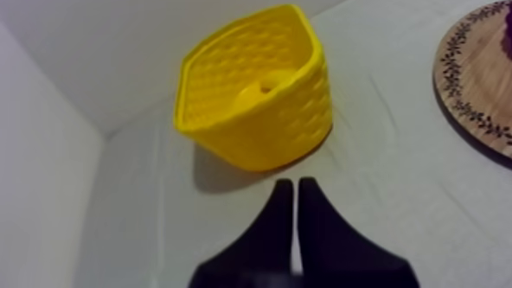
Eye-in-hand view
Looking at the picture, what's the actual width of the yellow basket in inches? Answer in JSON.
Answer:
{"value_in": 7}
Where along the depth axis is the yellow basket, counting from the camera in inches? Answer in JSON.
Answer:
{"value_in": 14}
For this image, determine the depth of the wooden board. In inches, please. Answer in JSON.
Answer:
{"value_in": 14}
